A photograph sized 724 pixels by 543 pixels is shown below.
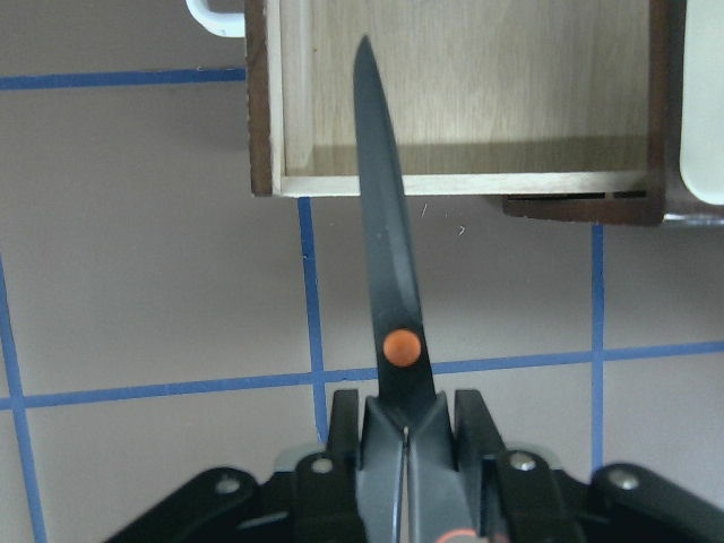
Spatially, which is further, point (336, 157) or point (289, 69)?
point (336, 157)

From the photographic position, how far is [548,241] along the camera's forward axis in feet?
1.441

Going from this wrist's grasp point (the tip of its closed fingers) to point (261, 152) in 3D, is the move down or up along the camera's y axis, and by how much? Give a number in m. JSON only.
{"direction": "up", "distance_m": 0.115}

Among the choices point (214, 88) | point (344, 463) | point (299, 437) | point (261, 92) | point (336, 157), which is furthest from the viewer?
point (299, 437)

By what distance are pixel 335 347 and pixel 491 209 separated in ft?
0.566

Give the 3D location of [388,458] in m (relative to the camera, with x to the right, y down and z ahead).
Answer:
(0.006, 0.052, 0.144)

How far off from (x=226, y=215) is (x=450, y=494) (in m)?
0.323

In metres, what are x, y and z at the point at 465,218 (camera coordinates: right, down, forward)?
(0.081, -0.043, 0.432)

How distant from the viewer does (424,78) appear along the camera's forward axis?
0.285 meters

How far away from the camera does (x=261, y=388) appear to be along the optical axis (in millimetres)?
433

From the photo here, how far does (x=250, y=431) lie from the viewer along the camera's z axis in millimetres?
435

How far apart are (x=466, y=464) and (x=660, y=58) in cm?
18.4

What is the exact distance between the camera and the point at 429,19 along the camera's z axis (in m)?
0.282

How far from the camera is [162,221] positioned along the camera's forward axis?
414 millimetres

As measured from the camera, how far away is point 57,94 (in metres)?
0.400

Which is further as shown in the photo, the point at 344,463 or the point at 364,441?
the point at 364,441

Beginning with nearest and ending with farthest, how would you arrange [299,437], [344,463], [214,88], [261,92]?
[344,463] → [261,92] → [214,88] → [299,437]

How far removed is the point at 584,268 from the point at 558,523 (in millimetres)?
390

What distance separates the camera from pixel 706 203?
8.50 inches

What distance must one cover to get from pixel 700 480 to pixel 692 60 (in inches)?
16.45

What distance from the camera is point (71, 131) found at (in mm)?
403

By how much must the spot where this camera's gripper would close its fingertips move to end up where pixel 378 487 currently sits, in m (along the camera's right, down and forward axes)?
(-0.009, 0.001, -0.016)

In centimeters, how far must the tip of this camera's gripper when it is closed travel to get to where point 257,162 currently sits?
15.5

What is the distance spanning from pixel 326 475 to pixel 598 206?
0.215 meters

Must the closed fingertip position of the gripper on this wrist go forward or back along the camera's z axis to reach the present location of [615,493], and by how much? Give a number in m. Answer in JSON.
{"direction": "back", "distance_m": 0.058}

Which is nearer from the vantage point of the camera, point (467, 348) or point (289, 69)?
point (289, 69)

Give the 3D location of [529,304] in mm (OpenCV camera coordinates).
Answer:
(138, 29, 443)
